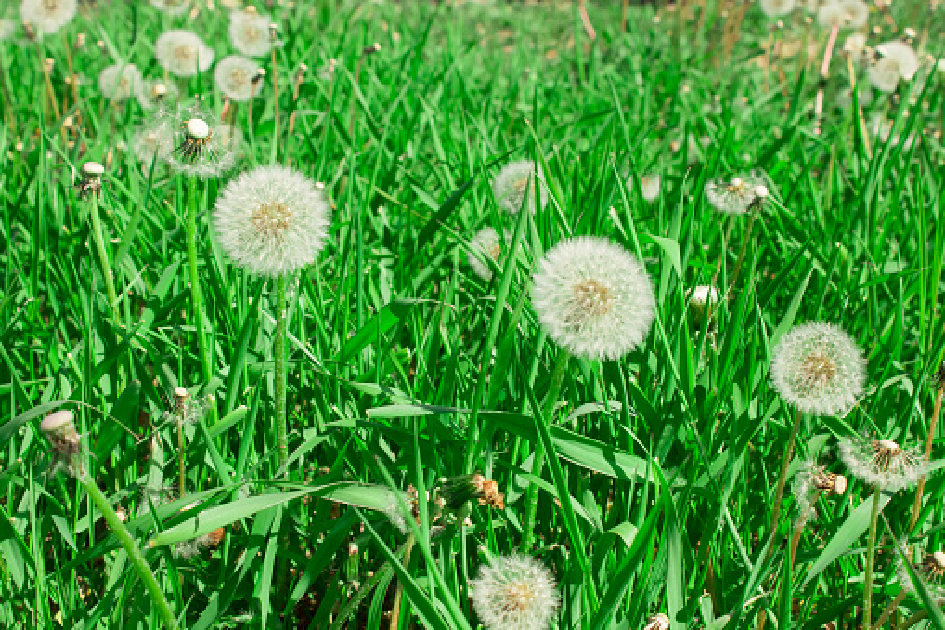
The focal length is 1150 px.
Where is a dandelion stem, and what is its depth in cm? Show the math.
Pixel: (195, 279)
Opposite edges: (188, 179), (205, 381)
Span in pixels = √((205 - 188)² + (381 - 179)²) = 203 px
Physical span ≈ 8.4 cm
Distance = focal length · physical span / span in pixels = 1150 · 8.4 / 203 = 47.6 cm
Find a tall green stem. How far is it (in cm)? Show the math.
Pixel: (541, 452)
Opposite edges: (522, 552), (561, 350)
Span in pixels = √((561 - 522)² + (552 - 350)²) = 206 px
Physical span ≈ 7.9 cm
Distance = focal length · physical span / span in pixels = 1150 · 7.9 / 206 = 44.1 cm
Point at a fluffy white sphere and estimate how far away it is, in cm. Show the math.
Pixel: (593, 298)
Opposite edges: (550, 249), (635, 346)
Span in pixels = √((635 - 550)² + (346 - 249)²) = 129 px
Physical span ≈ 4.7 cm
Distance = focal length · physical span / span in pixels = 1150 · 4.7 / 129 = 41.9 cm
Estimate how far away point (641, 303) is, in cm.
42.7
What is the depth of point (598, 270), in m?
0.43
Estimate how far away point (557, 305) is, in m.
0.42
